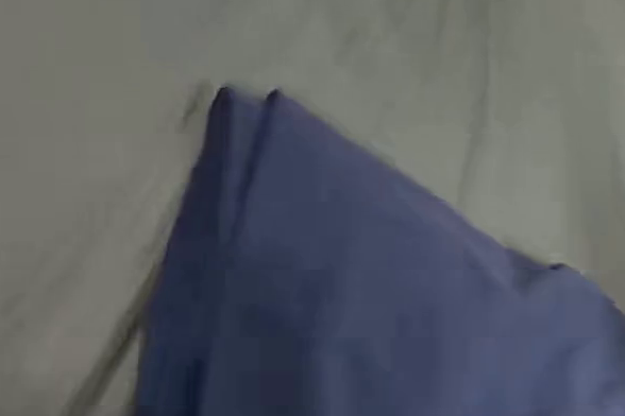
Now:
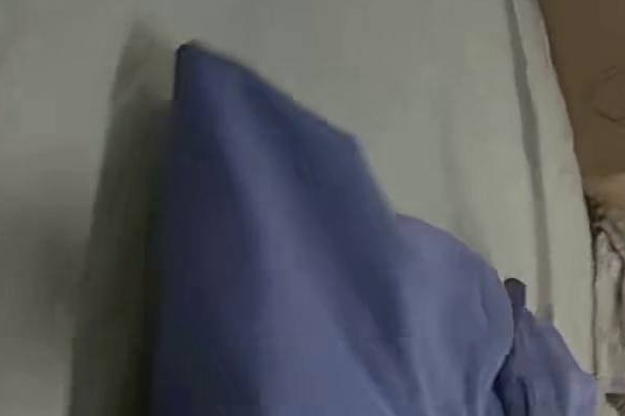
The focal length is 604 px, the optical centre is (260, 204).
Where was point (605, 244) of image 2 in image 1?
out of view
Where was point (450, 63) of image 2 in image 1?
out of view
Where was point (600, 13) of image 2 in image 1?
out of view
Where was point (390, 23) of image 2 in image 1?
out of view
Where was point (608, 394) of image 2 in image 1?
out of view
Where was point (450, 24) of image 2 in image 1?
out of view
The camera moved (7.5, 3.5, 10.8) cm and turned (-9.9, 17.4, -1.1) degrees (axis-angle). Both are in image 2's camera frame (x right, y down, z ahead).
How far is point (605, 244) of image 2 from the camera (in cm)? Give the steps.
Same point in image 1: out of view, so can't triangulate
Estimated depth: about 87.2 cm
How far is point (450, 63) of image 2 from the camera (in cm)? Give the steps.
Same point in image 1: out of view, so can't triangulate
Estimated depth: about 43.0 cm
